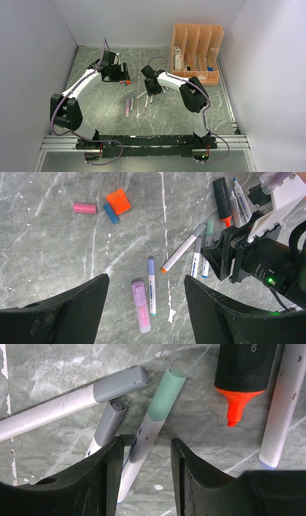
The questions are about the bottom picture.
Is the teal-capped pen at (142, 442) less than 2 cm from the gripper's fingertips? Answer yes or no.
Yes.
